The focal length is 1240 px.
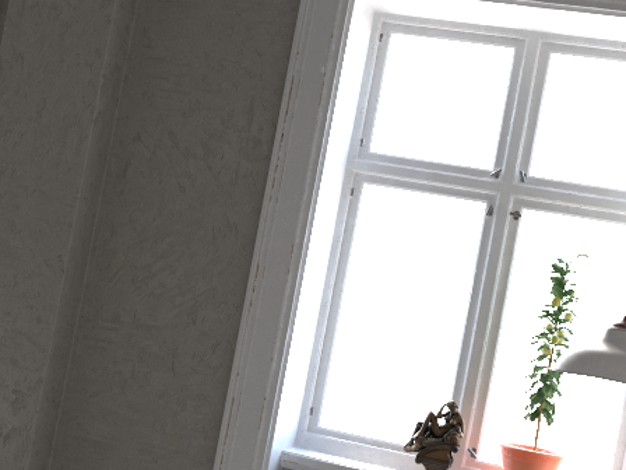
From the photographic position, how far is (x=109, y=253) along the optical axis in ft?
16.5

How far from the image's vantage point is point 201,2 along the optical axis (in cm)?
505

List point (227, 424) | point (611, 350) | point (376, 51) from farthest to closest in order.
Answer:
1. point (376, 51)
2. point (227, 424)
3. point (611, 350)

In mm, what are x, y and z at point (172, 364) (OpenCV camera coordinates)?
(-563, 518, 4933)

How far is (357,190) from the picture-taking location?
5.23 m

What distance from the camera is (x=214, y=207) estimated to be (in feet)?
16.3

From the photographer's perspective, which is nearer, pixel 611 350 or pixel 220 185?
pixel 611 350

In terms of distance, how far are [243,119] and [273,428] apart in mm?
1232

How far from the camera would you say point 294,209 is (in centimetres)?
485

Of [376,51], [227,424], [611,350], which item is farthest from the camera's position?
[376,51]

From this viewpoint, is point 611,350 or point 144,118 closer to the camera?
point 611,350

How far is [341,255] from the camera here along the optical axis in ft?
17.1

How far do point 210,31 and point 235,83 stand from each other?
9.6 inches

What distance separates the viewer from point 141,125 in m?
5.06

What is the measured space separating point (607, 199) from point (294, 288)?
1.30m

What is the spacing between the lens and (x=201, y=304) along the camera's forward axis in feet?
16.2

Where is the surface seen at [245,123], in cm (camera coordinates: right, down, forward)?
(-27, -44, 496)

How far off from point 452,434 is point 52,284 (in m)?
1.68

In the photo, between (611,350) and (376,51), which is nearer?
(611,350)

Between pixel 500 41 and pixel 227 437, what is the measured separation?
6.45 feet

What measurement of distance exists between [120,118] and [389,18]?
3.94 ft

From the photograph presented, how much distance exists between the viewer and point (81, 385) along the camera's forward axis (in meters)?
5.02

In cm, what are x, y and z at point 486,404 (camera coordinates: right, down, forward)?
(70, 69, 503)
